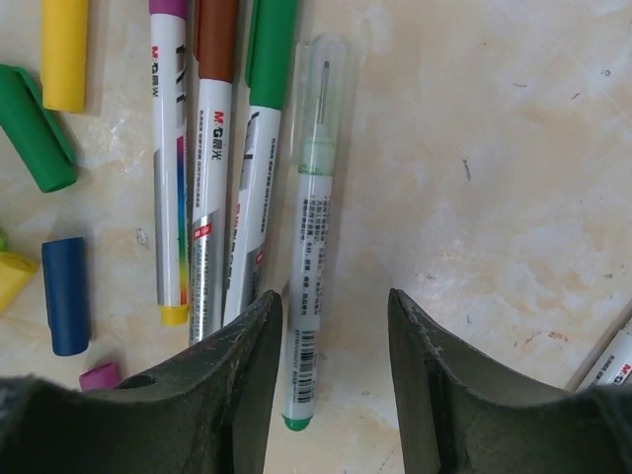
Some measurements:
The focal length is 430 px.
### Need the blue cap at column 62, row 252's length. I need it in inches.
1.6 inches

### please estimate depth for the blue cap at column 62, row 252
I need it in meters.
0.140 meters

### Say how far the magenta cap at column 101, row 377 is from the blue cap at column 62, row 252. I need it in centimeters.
4.6 centimeters

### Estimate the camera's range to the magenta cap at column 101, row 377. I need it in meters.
0.149 meters

